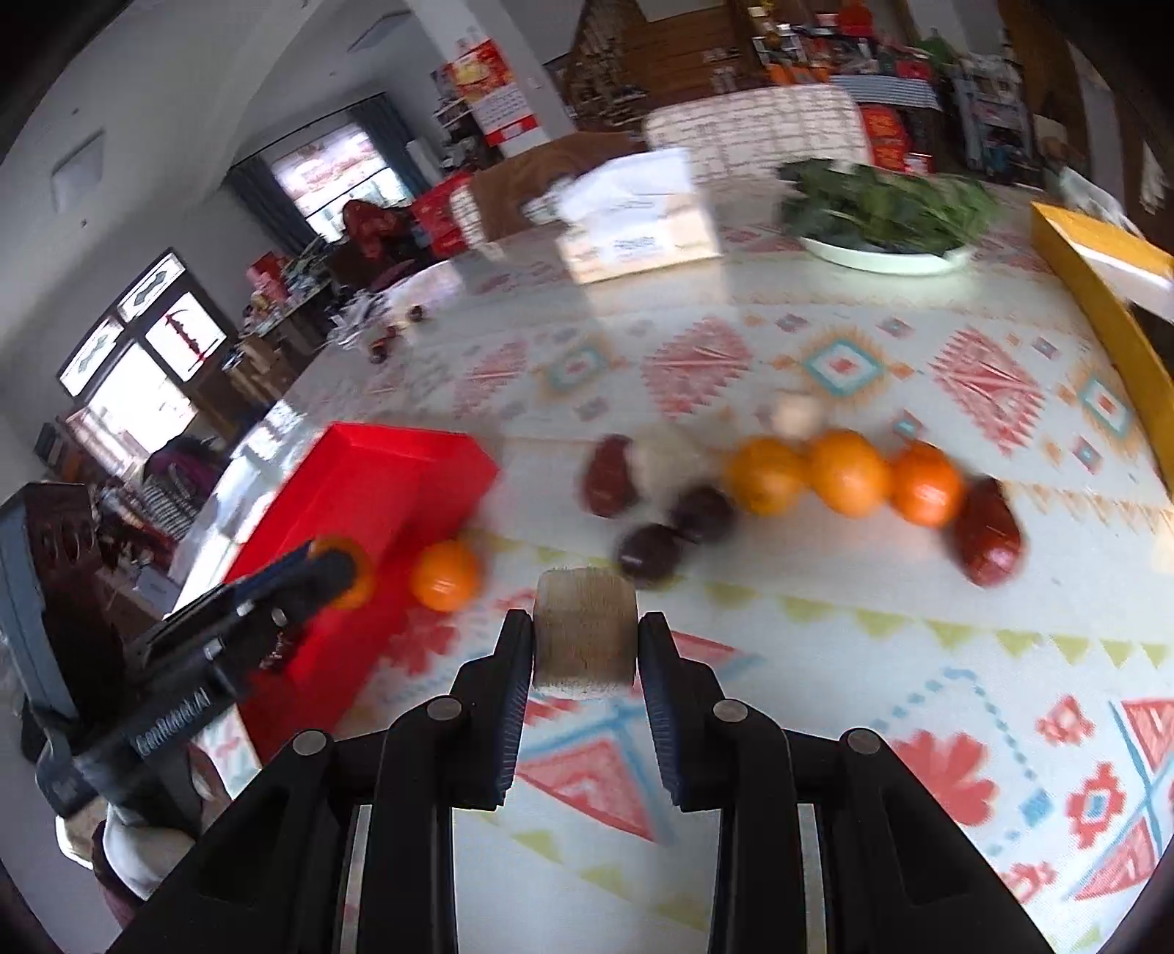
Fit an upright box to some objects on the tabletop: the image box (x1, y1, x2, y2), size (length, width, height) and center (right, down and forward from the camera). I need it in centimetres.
1. dark purple round fruit: [669, 484, 737, 544]; [2.4, 1.7, 2.6]; [4.9, 2.0, 18.0] cm
2. dark purple round fruit: [580, 434, 638, 517]; [3.6, 2.4, 2.5]; [1.2, 0.3, 21.8] cm

